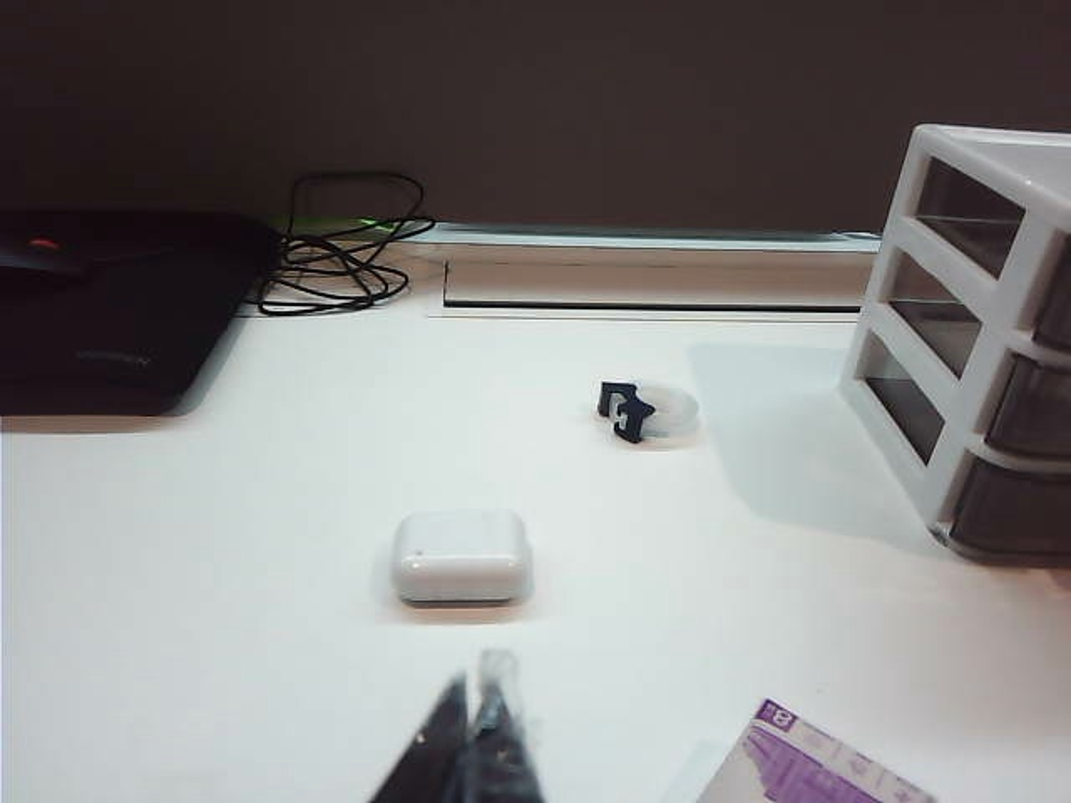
breadth of the small white rounded case: 3.9 centimetres.
the small white rounded case length: 5.6 centimetres.
depth order the small white rounded case vs the black laptop bag - farther: The black laptop bag.
the table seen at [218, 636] z distance from camera: 28.5 centimetres.
